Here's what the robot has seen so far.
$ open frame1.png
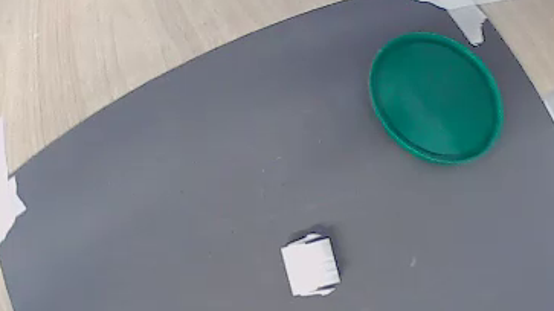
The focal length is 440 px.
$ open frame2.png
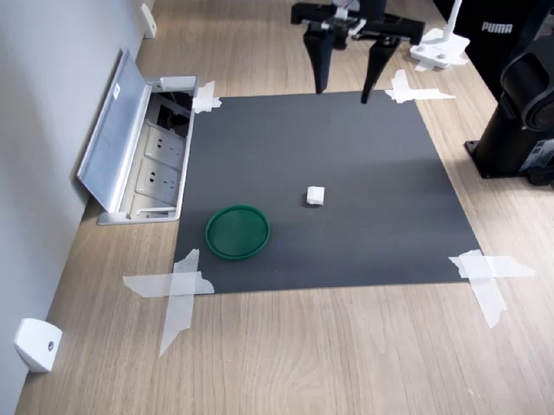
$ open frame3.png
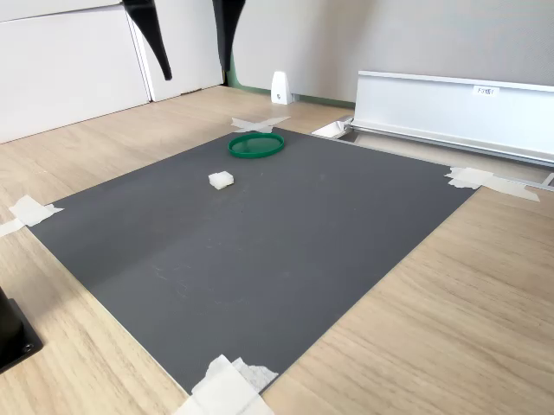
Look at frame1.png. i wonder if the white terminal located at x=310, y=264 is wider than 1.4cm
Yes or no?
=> Yes.
